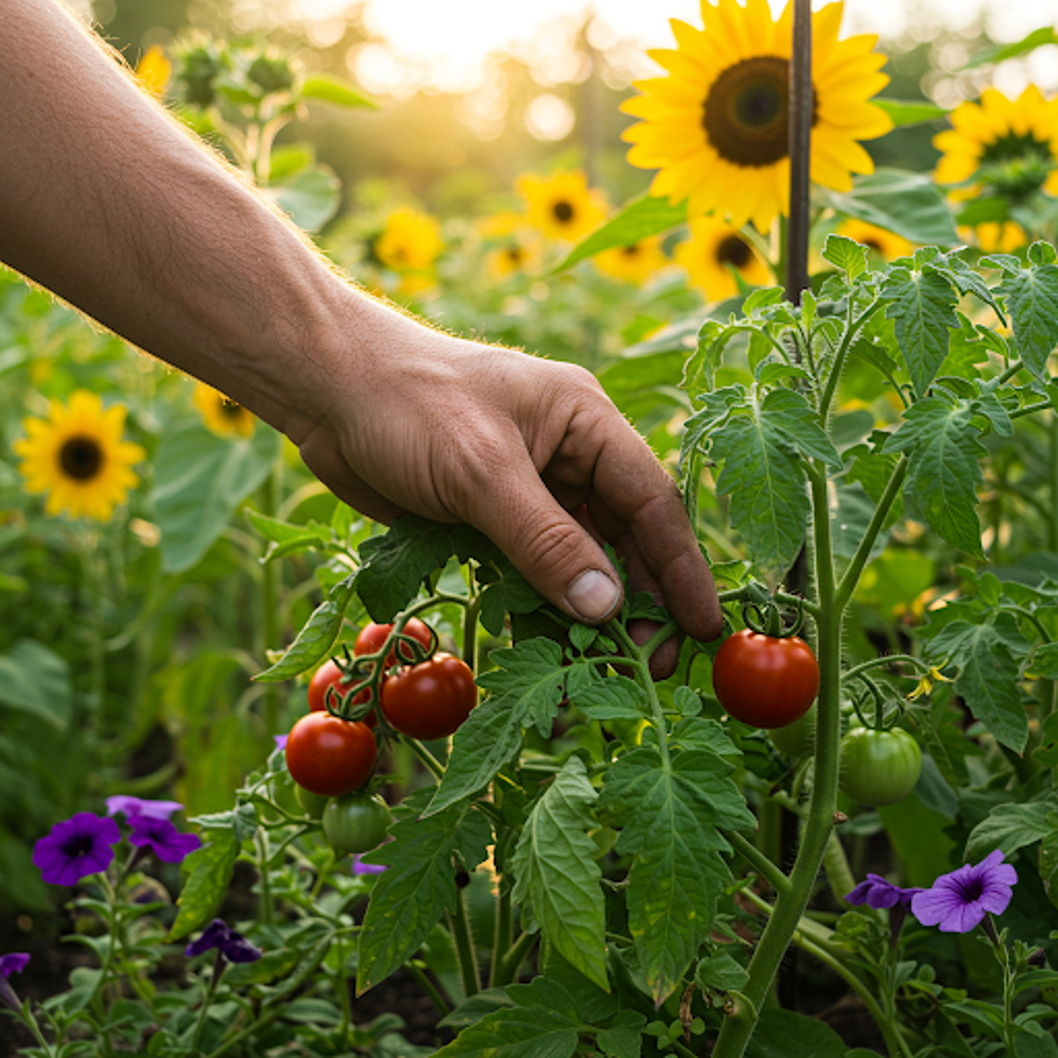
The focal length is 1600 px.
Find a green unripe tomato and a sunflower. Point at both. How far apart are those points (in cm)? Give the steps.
Green unripe tomato: at (879, 765), depth ≈ 63.8 cm
Sunflower: at (79, 457), depth ≈ 137.4 cm
Gap in the image plane ≈ 54.7 cm
Depth gap = 137.4 − 63.8 = 73.6 cm
Straight-line distance = √(gap in the image plane² + depth gap²) = √(54.7² + 73.6²) = 91.7 cm
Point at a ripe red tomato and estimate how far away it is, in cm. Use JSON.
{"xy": [765, 678], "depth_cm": 60.3}
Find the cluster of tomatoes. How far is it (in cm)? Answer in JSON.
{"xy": [354, 740], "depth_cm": 67.0}
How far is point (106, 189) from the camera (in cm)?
67.7
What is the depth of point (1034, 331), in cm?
58.4
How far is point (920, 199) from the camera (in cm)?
89.9
